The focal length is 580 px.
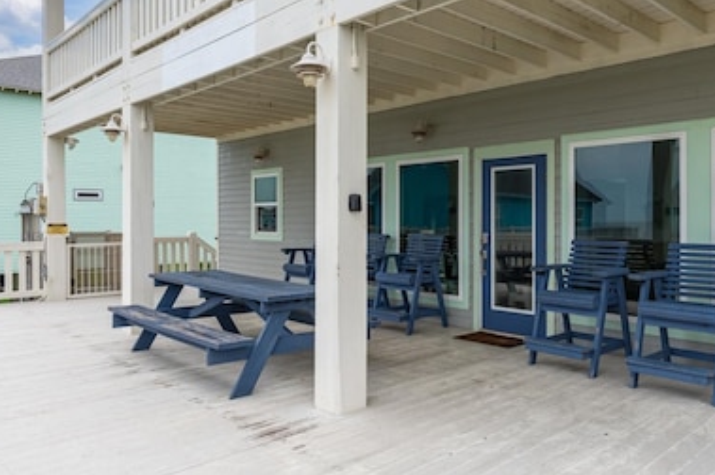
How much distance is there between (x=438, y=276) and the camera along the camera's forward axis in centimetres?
644

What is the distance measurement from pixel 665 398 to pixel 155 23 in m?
5.69

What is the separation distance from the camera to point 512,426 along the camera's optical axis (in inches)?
131

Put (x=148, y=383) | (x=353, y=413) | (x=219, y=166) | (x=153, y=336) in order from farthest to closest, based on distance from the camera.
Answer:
(x=219, y=166) → (x=153, y=336) → (x=148, y=383) → (x=353, y=413)

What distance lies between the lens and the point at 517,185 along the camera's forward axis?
587cm

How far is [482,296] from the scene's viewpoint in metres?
6.27

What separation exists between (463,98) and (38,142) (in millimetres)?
14762

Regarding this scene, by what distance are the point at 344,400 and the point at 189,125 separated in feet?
22.3

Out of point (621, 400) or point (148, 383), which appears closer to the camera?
point (621, 400)

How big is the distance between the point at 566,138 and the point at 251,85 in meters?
3.30

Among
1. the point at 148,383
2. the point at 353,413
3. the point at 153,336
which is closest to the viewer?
the point at 353,413

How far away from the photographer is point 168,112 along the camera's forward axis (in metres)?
8.06

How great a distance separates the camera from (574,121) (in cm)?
531

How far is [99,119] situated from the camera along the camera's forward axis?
770cm

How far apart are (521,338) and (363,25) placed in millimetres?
3577

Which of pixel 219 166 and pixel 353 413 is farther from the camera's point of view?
pixel 219 166

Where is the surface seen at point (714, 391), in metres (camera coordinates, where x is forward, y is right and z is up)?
(3.59, 2.34, -1.01)

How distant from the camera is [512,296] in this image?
6.03 m

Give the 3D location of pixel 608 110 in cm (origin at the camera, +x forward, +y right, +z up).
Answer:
(505, 230, 117)

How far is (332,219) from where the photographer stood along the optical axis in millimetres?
3697

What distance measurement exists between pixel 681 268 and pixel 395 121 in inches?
157

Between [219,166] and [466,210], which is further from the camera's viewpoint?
[219,166]

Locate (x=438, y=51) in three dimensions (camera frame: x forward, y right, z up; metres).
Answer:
(4.87, 0.70, 1.59)
